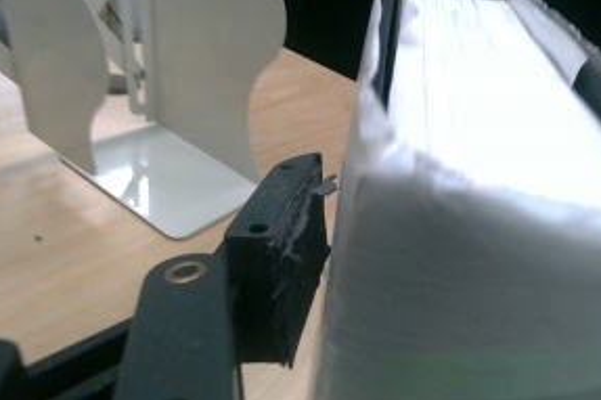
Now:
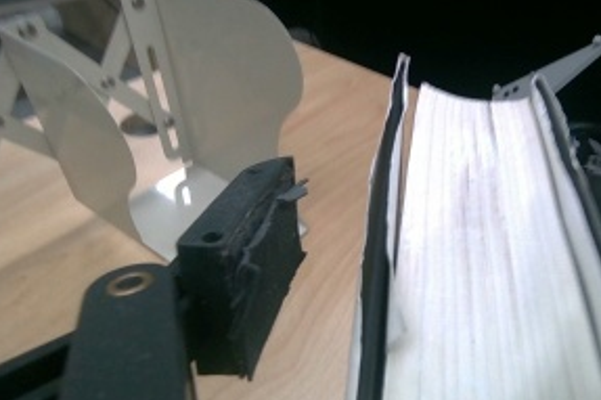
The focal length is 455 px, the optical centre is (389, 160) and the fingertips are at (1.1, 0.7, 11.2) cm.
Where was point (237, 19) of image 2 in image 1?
out of view
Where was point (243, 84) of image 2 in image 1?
[224, 37]
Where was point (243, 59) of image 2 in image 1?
[229, 10]
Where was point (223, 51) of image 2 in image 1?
[209, 1]
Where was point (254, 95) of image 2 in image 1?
[233, 48]
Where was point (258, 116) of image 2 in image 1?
[232, 75]
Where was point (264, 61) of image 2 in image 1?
[250, 13]
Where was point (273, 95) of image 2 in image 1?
[251, 51]
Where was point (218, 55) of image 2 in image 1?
[204, 6]
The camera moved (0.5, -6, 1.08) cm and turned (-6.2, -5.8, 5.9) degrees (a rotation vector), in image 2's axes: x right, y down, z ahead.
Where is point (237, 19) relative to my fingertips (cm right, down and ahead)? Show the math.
Same point in image 1: out of view, so can't triangulate
Depth ≈ 28.1 cm
Right of the camera = (x - centre x) · depth / focal length = (237 - 389) · 28.1 / 455 = -9.4 cm
Down from the camera = (y - centre y) · depth / focal length = (19 - 160) · 28.1 / 455 = -8.7 cm
Offset = (right, down, depth) - fingertips = (-9.4, -8.7, 28.1) - (1.1, 0.7, 11.2) = (-10.5, -9.4, 16.9) cm
Between the fingers? no
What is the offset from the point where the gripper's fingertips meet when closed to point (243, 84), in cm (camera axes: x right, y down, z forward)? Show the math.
Same point in image 1: (224, 37)
Lens distortion: small
With the camera's turn undone = (224, 37) rotated by (6.2, 5.8, -5.9) degrees = (256, 3)
Shift in y = 3 - 84 = -81 px
Pixels from centre = 3 - 160 = -157 px
Depth = (focal length · move down - pixels from centre · move ahead) / shift = (455 · (-6) - (-157) · 1.08) / (-81) = (-2730 - (-169.56)) / (-81) = -2560.44 / (-81) = 31.6 cm
Right of the camera = (x - centre x) · depth / focal length = (243 - 389) · 31.6 / 455 = -10.1 cm
Down from the camera = (y - centre y) · depth / focal length = (84 - 160) · 31.6 / 455 = -5.3 cm
Offset = (right, down, depth) - fingertips = (-10.1, -5.3, 31.6) - (1.1, 0.7, 11.2) = (-11.2, -6.0, 20.4) cm
Between the fingers? no
